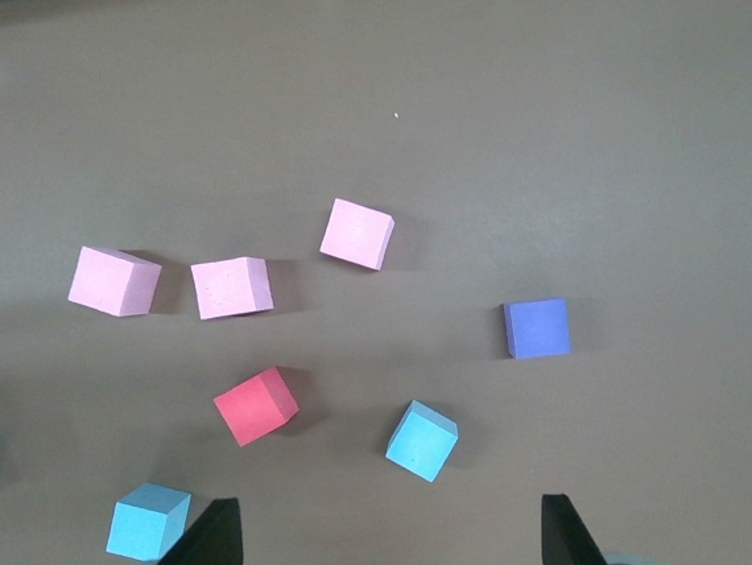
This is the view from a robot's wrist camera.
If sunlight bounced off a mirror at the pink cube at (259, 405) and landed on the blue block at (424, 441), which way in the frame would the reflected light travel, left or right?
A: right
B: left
A: right
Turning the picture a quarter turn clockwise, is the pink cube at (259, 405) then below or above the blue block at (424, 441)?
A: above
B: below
A: above
